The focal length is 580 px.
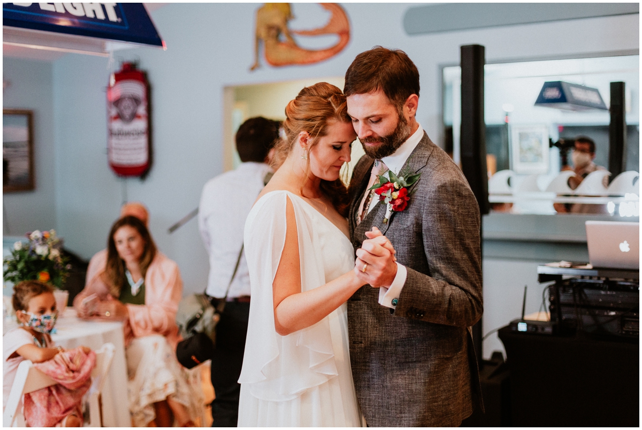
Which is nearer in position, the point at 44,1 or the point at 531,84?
the point at 44,1

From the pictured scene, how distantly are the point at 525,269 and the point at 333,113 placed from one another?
3.05 m

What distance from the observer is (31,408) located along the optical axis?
2.61 m

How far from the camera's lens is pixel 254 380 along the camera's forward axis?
1.72 metres

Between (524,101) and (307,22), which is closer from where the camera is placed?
(524,101)

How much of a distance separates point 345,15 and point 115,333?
3176mm

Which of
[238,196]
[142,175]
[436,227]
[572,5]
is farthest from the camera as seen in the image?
[142,175]

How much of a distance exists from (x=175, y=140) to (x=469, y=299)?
4.86 metres

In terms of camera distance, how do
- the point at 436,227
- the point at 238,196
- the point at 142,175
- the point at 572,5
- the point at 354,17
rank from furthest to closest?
the point at 142,175 > the point at 354,17 > the point at 572,5 > the point at 238,196 > the point at 436,227

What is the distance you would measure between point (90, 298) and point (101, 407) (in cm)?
60

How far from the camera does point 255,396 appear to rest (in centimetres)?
175

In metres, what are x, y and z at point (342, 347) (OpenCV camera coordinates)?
(0.07, 0.40, 1.77)

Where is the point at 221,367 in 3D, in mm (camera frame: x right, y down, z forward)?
(-516, 790, 3021)

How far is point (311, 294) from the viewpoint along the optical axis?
1.54 meters

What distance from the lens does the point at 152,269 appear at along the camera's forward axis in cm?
372

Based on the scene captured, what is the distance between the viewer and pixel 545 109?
13.9ft

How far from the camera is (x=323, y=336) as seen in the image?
1.71 metres

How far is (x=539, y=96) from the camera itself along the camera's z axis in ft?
13.9

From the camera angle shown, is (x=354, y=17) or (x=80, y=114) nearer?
(x=354, y=17)

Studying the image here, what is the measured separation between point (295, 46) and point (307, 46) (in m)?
0.12

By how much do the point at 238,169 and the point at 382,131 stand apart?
1787 mm

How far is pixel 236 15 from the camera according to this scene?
5484 mm

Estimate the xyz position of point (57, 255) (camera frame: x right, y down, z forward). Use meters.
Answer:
(-1.50, 0.23, 3.32)
